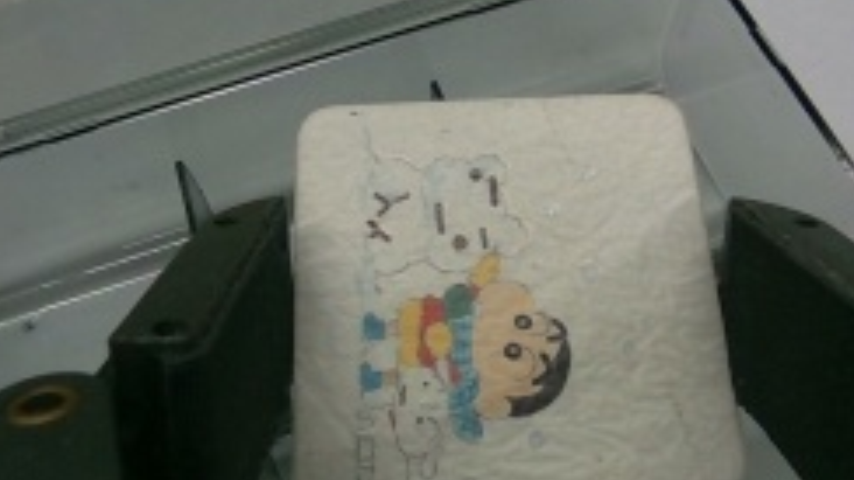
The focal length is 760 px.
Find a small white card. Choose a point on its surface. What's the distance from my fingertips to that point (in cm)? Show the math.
Where the fingertips would meet: pixel (513, 243), depth: about 11.2 cm
Small white card: pixel (512, 387), depth: about 8.6 cm
Forward = object depth - fingertip depth = 8.6 - 11.2 = -2.6 cm
Right of the fingertips: about -0.3 cm
Down from the fingertips: about 1.5 cm
Distance = sqrt(forward^2 + right^2 + down^2) = sqrt((-2.6)^2 + (-0.3)^2 + 1.5^2) = 3.0 cm
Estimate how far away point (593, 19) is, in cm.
17.6
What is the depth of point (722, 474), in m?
0.083
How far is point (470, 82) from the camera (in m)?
0.181
